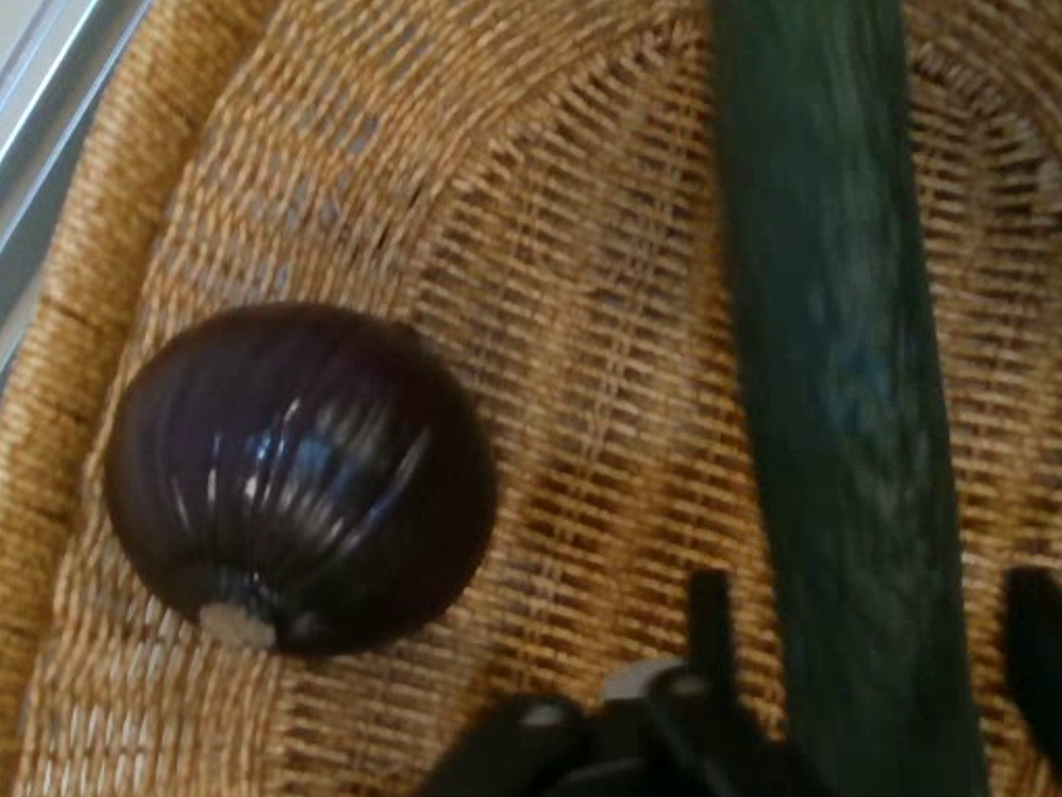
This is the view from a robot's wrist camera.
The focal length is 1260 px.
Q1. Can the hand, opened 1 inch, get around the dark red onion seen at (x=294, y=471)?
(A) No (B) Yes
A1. (A) No

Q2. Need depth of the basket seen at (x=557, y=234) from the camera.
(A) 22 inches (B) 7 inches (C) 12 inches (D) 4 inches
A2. (C) 12 inches

